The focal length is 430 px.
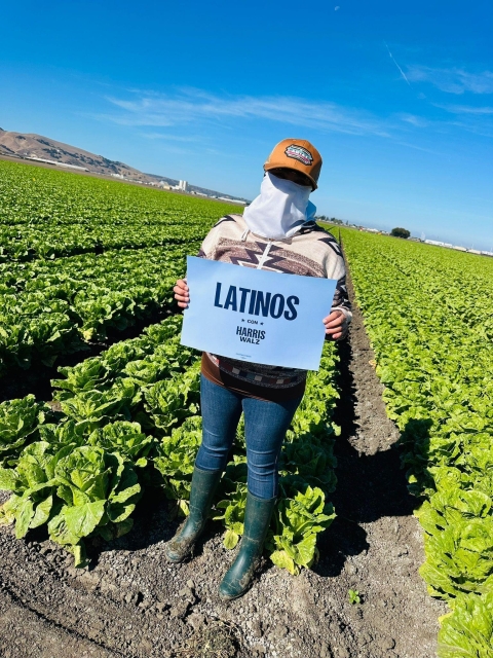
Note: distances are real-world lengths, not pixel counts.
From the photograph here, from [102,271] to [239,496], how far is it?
27.4 feet

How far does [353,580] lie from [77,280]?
795cm

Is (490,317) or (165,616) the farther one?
(490,317)

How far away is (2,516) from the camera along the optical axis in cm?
349

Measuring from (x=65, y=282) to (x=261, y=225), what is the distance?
7.70m

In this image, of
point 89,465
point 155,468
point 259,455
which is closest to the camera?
point 259,455

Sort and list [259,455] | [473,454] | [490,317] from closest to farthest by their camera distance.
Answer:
[259,455]
[473,454]
[490,317]

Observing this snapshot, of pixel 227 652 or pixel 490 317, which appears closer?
pixel 227 652

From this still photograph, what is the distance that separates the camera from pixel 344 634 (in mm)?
3033

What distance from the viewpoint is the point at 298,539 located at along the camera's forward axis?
3.36 meters

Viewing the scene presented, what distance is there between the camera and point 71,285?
8.76 meters

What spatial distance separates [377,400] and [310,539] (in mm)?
4750

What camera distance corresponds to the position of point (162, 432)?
4.81m

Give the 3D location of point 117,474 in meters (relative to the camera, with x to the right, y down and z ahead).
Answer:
(-0.99, 1.12, 3.31)

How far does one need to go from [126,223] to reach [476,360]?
2010 centimetres

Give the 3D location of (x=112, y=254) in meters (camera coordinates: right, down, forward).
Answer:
(-4.28, -2.38, 13.77)

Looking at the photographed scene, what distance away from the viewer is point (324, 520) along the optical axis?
10.9 feet

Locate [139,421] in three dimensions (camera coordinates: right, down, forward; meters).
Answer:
(-1.19, 1.02, 4.78)

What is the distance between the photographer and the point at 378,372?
7.93 metres

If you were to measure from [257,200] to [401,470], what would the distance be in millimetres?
4426

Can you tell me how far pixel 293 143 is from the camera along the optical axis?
7.57ft

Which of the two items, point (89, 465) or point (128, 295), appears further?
point (128, 295)

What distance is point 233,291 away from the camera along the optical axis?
2.42m
